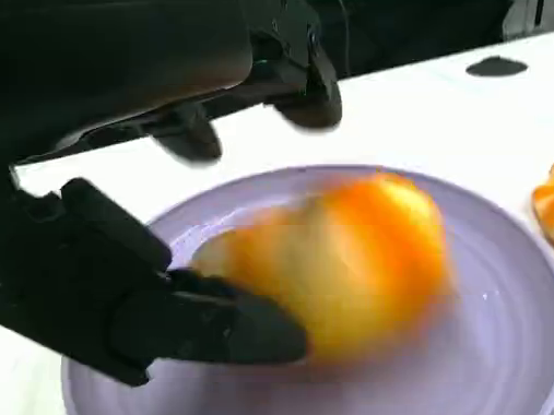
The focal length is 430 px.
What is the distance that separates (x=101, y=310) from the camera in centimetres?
9.9

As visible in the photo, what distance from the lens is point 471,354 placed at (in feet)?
0.567

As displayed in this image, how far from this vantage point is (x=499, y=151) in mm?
318

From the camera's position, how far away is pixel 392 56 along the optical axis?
721 millimetres

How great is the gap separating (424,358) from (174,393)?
0.102m

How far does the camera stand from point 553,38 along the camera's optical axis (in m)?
0.548

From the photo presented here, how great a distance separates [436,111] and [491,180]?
0.440 ft

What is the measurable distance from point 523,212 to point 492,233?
0.200 ft

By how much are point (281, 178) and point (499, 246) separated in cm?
13.2

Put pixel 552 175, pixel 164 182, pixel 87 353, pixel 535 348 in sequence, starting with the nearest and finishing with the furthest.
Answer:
pixel 87 353
pixel 535 348
pixel 552 175
pixel 164 182

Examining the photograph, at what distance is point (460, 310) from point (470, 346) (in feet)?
0.063

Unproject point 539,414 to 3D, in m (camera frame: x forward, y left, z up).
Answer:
(0.129, -0.076, -0.060)

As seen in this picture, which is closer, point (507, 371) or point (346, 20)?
point (507, 371)

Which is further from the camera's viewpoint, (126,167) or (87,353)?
(126,167)

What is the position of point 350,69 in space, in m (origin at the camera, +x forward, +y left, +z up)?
(0.724, -0.123, 0.235)

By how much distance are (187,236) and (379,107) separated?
0.259m

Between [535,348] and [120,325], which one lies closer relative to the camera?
[120,325]

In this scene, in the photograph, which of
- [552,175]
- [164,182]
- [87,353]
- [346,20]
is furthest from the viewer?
[346,20]

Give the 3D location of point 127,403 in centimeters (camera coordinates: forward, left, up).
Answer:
(17.0, 5.9, -7.8)

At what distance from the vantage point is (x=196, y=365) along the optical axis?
18.8 cm

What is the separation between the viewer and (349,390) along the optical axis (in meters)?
0.168

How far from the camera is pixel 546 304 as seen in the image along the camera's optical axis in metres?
0.168

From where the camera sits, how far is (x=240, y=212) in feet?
0.900
